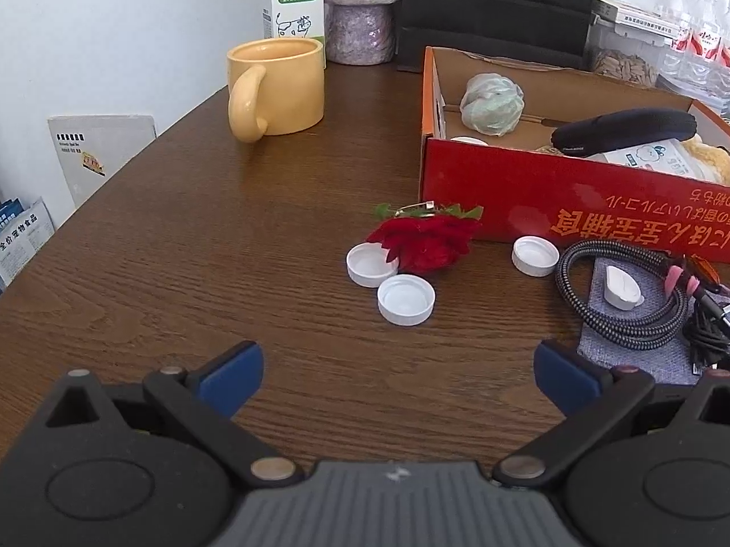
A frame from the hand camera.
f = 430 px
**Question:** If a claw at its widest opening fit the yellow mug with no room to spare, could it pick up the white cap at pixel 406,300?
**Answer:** yes

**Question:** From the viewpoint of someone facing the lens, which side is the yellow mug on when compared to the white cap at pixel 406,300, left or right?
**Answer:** right

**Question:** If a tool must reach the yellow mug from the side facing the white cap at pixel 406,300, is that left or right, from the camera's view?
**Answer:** right

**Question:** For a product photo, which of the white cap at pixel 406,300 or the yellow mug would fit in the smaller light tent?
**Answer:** the white cap

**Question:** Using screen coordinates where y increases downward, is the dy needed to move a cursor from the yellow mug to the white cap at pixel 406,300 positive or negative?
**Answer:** positive

